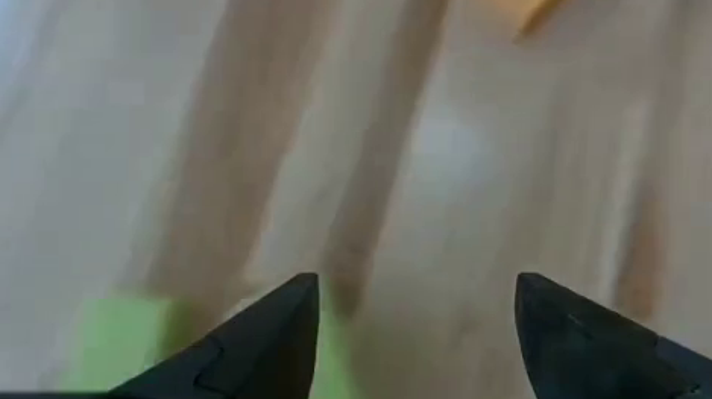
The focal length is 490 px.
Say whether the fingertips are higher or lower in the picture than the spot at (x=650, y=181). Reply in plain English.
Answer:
In the picture, the fingertips appear lower than the spot at (x=650, y=181).
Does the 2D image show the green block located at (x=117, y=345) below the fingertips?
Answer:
Yes.
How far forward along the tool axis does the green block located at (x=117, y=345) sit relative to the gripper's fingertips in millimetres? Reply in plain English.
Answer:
Roughly 40 millimetres ahead of the tips.
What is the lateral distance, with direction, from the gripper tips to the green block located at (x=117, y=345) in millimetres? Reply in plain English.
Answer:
Approximately 97 millimetres left.
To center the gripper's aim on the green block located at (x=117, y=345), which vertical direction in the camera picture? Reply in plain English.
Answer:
Down, in the image.
